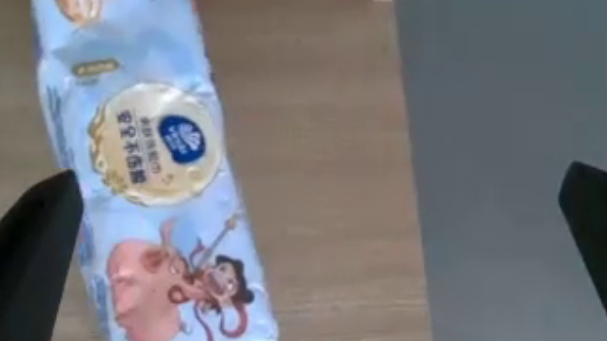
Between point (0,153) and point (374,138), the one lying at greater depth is point (374,138).
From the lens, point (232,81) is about 0.39 meters away.
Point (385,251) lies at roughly 0.40 meters from the camera.
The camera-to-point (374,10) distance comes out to 0.43 meters.
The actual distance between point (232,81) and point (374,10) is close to 0.12 meters.
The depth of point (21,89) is 0.35 meters.
